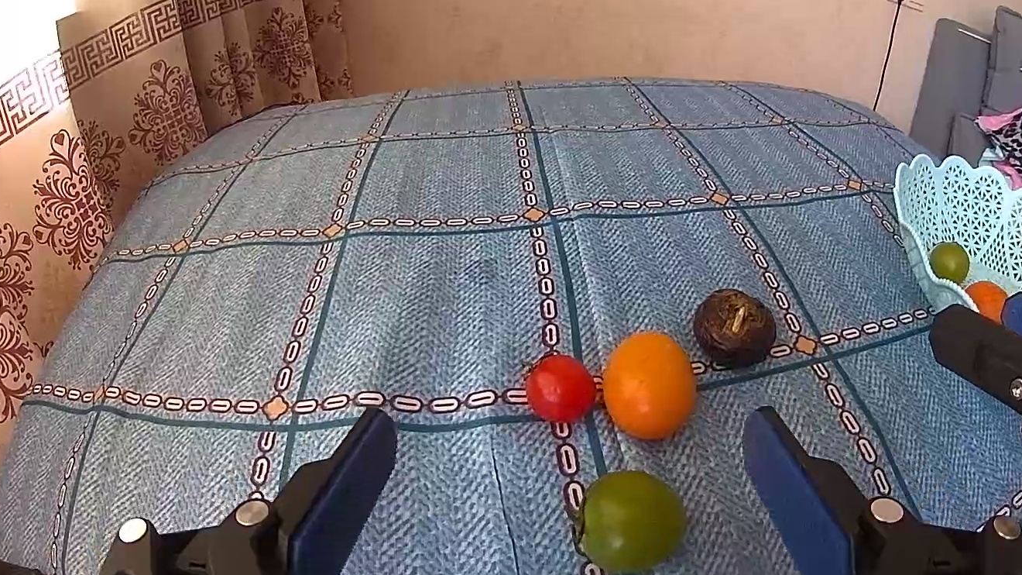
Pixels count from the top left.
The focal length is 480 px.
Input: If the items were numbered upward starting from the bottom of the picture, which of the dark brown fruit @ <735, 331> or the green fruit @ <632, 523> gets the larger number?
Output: The dark brown fruit.
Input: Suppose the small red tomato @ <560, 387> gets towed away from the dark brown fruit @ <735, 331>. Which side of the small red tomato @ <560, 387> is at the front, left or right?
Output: Left.
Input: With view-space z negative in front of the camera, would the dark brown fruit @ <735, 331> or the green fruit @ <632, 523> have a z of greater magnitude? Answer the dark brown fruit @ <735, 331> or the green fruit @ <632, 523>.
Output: The dark brown fruit.
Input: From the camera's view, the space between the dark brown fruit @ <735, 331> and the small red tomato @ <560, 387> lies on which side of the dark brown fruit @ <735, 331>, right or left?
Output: Left.
